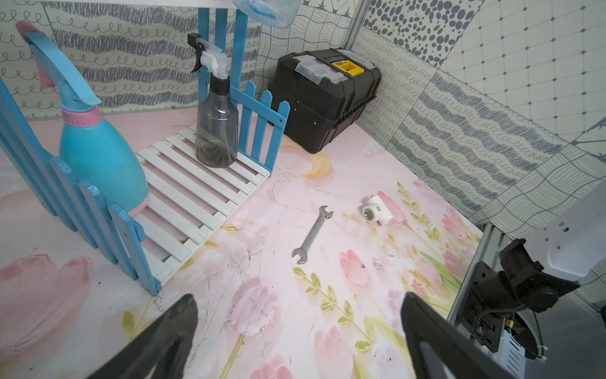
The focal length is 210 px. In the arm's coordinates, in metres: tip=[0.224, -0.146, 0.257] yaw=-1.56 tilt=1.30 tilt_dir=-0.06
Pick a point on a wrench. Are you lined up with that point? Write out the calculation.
Wrench: pixel (300, 251)
Going straight down, the gripper lands: below the image
Offset right in the image: about 0.066 m
Offset up in the image: about 0.170 m
Image right, in the arm's axes = (cos(yaw), sin(yaw)) = (cos(-1.56), sin(-1.56)) = (0.011, -1.000)
Image up, in the arm's axes = (-sin(yaw), cos(yaw)) = (1.000, 0.011)
Move = offset right * image right + offset up * image up = 0.066 * (0.011, -1.000) + 0.170 * (1.000, 0.011) = (0.171, -0.064) m
Target = tip + move = (0.224, -0.146) + (0.171, -0.064) = (0.395, -0.210) m
Length of the move = sqrt(0.171^2 + (-0.064)^2) = 0.183 m
Lined up (within 0.02 m)? 0.183 >= 0.02, so no
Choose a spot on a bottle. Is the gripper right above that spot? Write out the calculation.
Bottle: pixel (217, 111)
Going straight down, the gripper lands: below the image
Offset right in the image: about -0.118 m
Offset up in the image: about 0.309 m
Image right, in the arm's axes = (cos(yaw), sin(yaw)) = (cos(-1.56), sin(-1.56)) = (0.011, -1.000)
Image up, in the arm's axes = (-sin(yaw), cos(yaw)) = (1.000, 0.011)
Move = offset right * image right + offset up * image up = -0.118 * (0.011, -1.000) + 0.309 * (1.000, 0.011) = (0.308, 0.121) m
Target = tip + move = (0.224, -0.146) + (0.308, 0.121) = (0.532, -0.025) m
Length of the move = sqrt(0.308^2 + 0.121^2) = 0.331 m
Lined up (within 0.02 m)? 0.331 >= 0.02, so no
